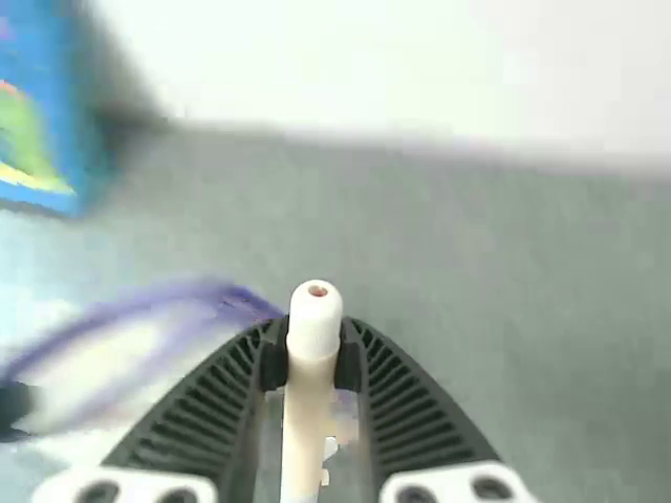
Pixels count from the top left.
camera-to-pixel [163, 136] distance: 59.0 centimeters
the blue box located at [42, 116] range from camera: 49.0 centimeters
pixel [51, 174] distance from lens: 51.4 centimeters
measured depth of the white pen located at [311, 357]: 12.3 centimeters
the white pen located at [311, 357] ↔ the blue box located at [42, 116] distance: 50.6 centimeters
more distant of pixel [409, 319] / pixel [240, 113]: pixel [240, 113]
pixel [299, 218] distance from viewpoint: 48.8 centimeters
